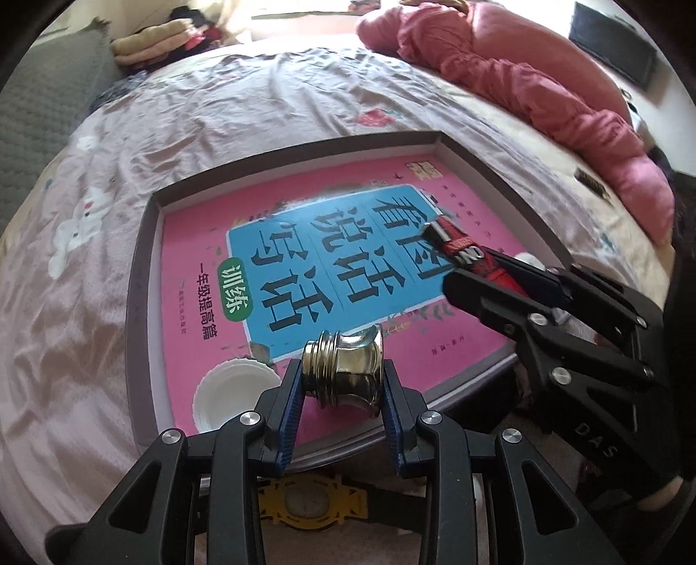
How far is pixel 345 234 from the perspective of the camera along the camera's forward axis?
0.629 feet

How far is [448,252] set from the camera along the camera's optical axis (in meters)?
0.119

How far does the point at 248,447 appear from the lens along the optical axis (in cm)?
6.8

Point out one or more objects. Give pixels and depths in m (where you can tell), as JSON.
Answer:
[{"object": "pink quilt", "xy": [522, 87]}, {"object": "shiny metal threaded fitting", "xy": [348, 374], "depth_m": 0.103}, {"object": "white cap", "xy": [231, 391], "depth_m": 0.116}, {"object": "yellow watch", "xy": [305, 500], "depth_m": 0.110}, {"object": "shallow grey box", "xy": [148, 244], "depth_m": 0.163}]

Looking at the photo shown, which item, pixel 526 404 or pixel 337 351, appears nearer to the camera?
pixel 337 351

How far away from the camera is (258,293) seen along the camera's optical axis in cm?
16.5

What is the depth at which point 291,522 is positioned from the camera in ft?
0.336

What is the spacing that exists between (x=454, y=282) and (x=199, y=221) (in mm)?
199

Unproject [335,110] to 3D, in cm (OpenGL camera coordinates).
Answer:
(-1.2, 27.2, -32.0)

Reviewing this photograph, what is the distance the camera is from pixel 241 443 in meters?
0.066

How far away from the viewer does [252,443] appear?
7.1cm

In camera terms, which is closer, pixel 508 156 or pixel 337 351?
pixel 337 351

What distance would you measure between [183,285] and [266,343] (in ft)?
0.260

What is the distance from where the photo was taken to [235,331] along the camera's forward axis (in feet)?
0.496

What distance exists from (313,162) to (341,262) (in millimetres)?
117

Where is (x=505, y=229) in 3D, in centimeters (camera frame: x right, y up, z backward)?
(14.6, 6.2, -20.5)

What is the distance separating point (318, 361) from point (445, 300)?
99mm
